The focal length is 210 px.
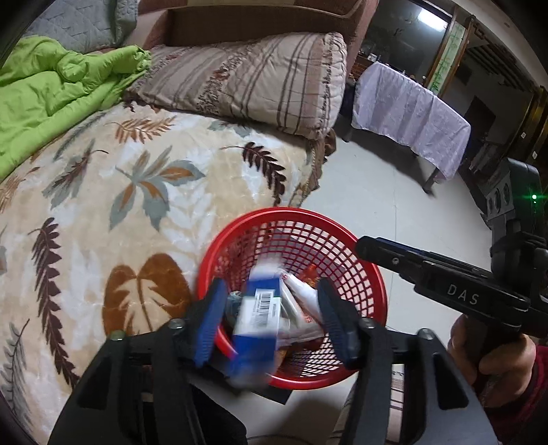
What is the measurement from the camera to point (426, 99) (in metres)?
1.024

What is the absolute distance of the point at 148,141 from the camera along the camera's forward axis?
313mm

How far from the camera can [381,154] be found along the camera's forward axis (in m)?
1.621

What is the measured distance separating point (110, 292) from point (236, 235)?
153mm

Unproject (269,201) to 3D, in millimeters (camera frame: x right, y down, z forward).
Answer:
(-5, -40, 312)

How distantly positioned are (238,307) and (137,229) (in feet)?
0.483

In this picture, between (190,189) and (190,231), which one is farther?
(190,189)

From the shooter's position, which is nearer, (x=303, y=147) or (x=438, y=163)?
(x=303, y=147)

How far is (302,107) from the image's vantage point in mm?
355

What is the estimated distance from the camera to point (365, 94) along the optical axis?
123.1 centimetres

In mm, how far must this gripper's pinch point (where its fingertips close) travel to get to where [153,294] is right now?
128

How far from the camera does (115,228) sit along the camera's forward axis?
0.193 meters

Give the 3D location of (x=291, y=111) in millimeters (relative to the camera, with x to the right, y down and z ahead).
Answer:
(36, -223, 359)

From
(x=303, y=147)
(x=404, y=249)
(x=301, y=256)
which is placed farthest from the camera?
(x=303, y=147)

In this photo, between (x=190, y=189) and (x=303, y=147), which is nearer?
(x=190, y=189)

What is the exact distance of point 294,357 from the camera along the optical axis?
264mm

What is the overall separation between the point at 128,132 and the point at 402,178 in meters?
1.788

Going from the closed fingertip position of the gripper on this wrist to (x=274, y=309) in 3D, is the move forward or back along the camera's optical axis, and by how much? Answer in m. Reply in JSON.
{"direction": "forward", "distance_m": 0.076}

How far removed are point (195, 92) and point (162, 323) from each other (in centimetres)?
47.2

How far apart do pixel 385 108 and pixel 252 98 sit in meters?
1.436

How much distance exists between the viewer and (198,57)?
434 millimetres

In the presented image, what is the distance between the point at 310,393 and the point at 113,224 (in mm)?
638

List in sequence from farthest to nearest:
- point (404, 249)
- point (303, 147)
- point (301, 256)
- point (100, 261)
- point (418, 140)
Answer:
point (418, 140) > point (303, 147) > point (301, 256) > point (100, 261) > point (404, 249)

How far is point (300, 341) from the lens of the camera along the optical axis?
248mm

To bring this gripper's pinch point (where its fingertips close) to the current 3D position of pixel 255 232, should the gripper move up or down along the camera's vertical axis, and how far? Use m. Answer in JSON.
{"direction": "up", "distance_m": 0.029}

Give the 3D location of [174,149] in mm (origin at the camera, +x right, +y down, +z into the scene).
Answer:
(-166, -133, 310)

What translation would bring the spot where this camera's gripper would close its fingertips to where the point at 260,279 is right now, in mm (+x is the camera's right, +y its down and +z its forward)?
(-13, 24, 106)
